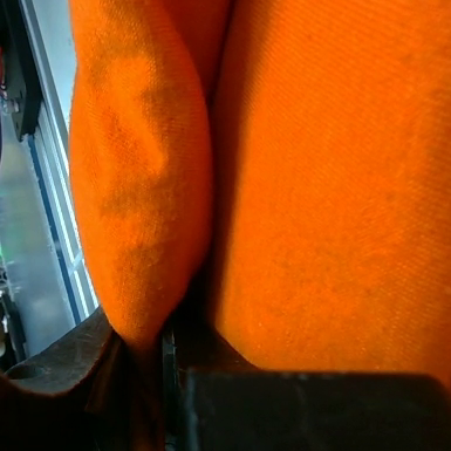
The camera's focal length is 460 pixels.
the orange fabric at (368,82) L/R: right
